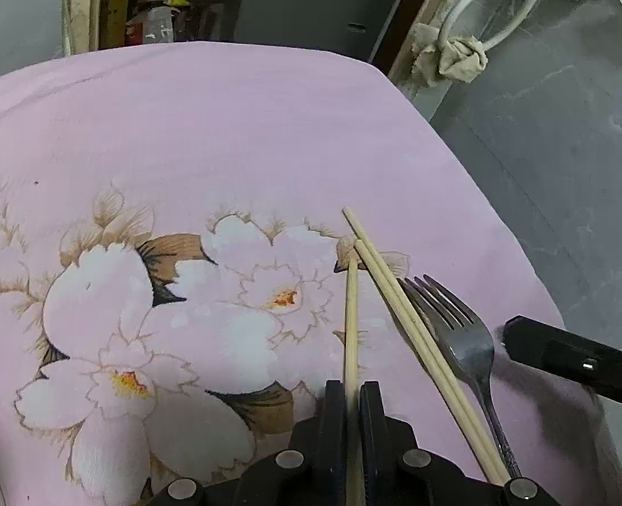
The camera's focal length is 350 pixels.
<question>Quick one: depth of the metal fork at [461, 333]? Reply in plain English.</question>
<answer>It's about 0.142 m away.</answer>
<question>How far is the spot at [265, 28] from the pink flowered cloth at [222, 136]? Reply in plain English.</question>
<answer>approx 0.886 m</answer>
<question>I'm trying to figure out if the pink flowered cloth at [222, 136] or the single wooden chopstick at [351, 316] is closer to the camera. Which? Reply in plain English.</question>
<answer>Pretty sure it's the single wooden chopstick.</answer>
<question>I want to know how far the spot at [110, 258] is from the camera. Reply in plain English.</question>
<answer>The spot at [110, 258] sits about 0.130 m away.</answer>
